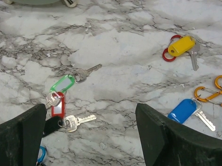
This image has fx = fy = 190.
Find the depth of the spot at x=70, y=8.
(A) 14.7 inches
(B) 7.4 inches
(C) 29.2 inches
A

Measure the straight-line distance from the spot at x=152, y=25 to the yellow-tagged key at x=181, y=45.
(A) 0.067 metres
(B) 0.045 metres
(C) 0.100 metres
A

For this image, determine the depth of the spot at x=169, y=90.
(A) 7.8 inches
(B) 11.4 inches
B

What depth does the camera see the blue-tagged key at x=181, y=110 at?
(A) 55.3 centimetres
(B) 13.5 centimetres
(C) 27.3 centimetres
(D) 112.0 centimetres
C

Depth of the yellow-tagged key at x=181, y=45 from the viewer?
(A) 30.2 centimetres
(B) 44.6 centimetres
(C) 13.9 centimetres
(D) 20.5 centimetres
A

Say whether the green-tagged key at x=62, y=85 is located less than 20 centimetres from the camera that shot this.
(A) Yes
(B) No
B

